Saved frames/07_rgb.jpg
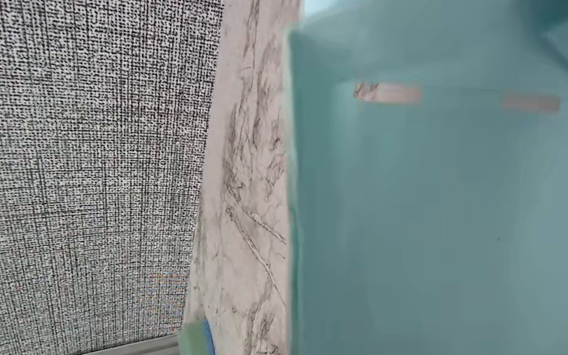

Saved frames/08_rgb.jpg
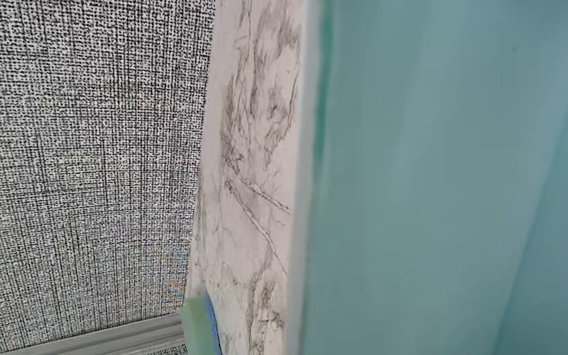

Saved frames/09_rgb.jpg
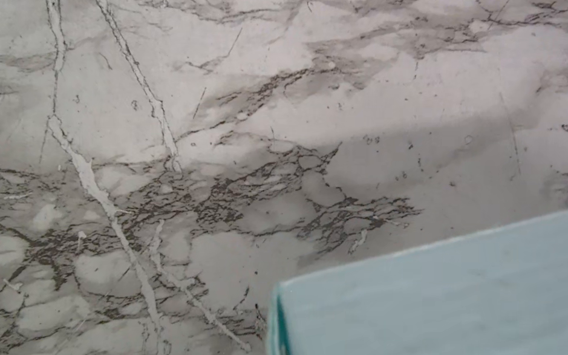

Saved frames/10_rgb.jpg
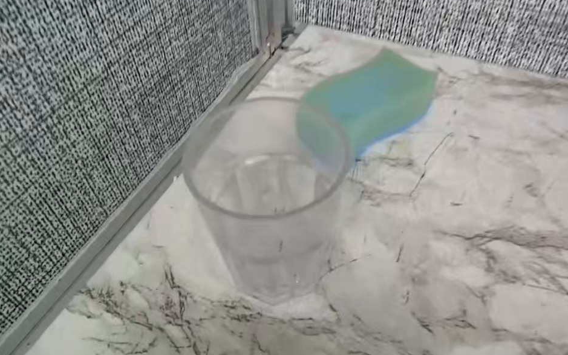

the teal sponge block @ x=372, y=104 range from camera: 13 in.
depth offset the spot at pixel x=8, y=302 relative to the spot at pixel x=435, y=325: 2 in.
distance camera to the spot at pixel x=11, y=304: 12 in.
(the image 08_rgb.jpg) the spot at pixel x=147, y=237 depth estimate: 24 in.
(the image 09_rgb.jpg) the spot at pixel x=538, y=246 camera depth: 3 in.
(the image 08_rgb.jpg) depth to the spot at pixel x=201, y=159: 20 in.
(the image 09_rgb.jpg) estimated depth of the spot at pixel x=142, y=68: 10 in.
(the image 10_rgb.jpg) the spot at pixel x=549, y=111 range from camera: 14 in.
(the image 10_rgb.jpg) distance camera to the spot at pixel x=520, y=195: 12 in.
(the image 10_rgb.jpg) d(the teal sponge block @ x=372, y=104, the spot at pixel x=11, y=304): 12 in.
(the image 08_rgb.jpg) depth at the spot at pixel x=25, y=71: 17 in.
